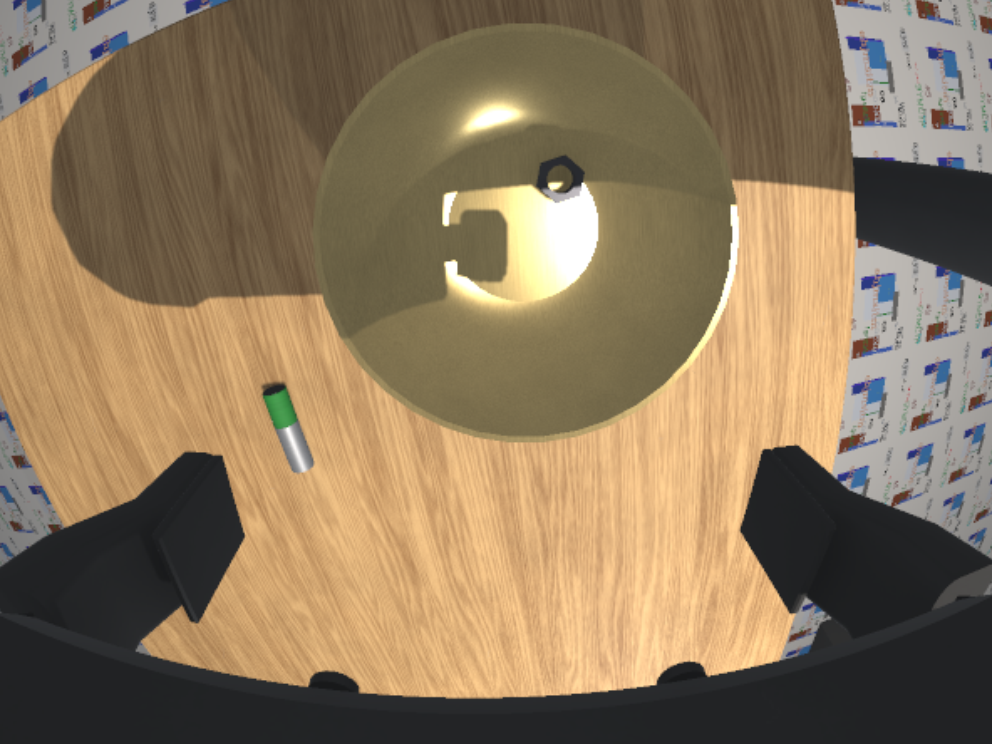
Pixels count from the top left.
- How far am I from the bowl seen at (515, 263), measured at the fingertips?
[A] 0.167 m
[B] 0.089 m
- [A]
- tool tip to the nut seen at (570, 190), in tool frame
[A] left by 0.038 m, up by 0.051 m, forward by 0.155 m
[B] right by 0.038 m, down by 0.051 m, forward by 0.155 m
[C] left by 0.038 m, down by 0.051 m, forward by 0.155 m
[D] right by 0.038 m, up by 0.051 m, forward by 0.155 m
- [D]
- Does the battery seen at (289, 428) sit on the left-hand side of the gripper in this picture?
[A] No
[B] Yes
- [B]
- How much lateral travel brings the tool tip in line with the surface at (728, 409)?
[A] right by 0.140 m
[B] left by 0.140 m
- [A]
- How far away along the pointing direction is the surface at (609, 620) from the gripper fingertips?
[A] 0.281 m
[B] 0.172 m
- [B]
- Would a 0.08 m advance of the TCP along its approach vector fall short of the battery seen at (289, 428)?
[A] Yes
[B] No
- [A]
